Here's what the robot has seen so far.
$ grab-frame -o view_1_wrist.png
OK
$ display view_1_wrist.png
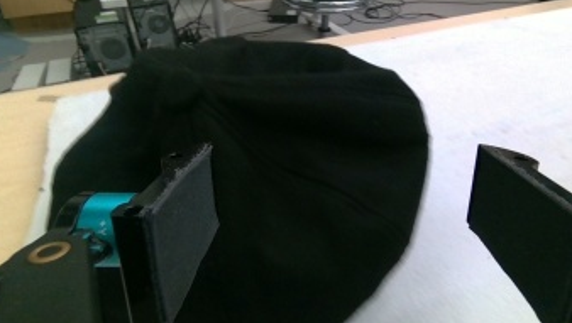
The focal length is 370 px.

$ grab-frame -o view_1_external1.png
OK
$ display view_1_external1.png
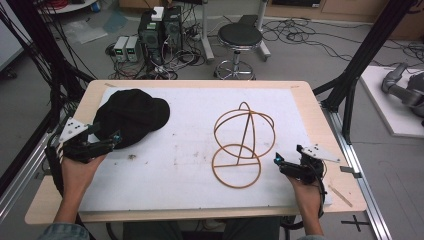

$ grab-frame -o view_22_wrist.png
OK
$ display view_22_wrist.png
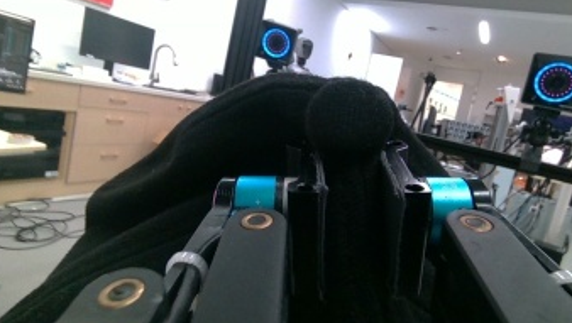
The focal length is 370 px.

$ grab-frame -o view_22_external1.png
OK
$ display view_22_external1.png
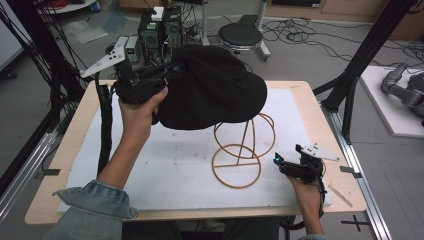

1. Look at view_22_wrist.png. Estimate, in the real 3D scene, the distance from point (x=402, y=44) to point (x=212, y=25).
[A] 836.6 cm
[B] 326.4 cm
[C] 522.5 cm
B
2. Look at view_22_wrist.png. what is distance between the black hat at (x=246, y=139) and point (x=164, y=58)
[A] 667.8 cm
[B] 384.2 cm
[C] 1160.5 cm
B
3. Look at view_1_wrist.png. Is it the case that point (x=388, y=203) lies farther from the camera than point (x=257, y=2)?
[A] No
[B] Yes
A
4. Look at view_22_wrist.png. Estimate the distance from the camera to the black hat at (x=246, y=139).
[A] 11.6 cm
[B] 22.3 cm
A
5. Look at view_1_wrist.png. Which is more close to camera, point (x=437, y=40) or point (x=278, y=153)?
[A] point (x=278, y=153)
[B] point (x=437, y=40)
A
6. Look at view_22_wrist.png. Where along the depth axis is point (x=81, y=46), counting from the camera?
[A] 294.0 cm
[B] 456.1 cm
A
